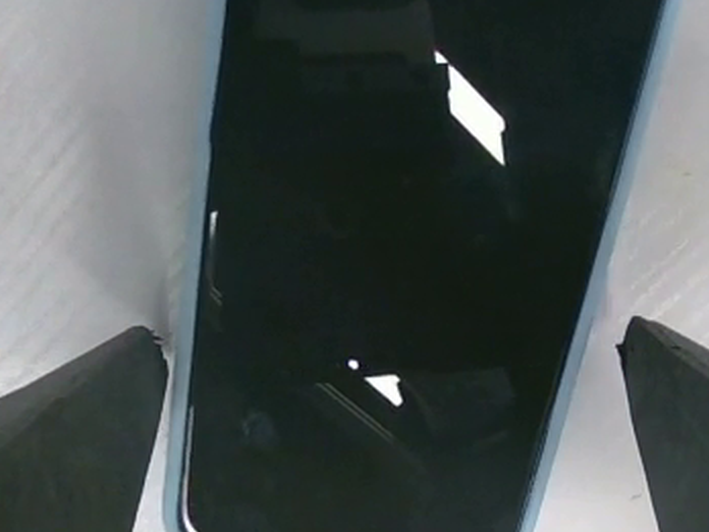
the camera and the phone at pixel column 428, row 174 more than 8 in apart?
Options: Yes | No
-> No
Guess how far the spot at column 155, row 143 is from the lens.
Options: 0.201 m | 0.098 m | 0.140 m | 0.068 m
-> 0.140 m
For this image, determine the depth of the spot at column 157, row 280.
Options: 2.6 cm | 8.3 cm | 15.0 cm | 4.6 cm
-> 15.0 cm
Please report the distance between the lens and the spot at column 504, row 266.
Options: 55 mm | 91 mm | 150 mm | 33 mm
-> 150 mm
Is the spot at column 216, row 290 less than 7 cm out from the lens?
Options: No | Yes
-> No
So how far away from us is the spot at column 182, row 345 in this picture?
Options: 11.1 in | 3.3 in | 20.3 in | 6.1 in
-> 6.1 in
